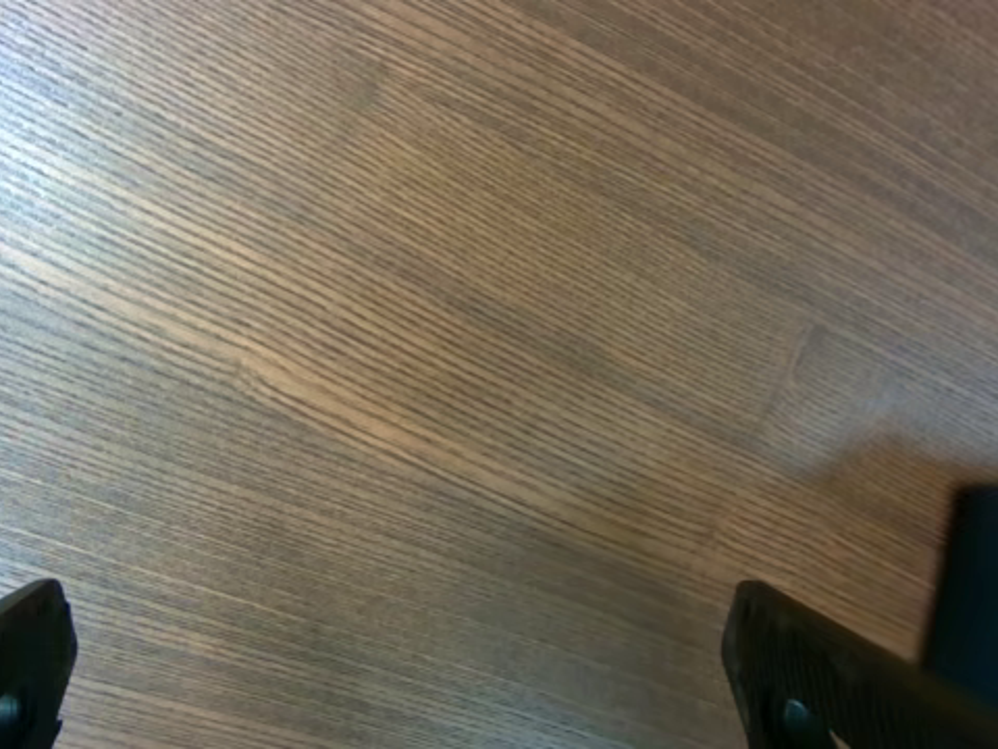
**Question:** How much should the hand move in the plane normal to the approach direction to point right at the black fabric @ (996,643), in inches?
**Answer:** Right by 9.0 inches; down by 5.3 inches

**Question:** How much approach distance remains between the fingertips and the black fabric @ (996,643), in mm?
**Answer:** 116 millimeters

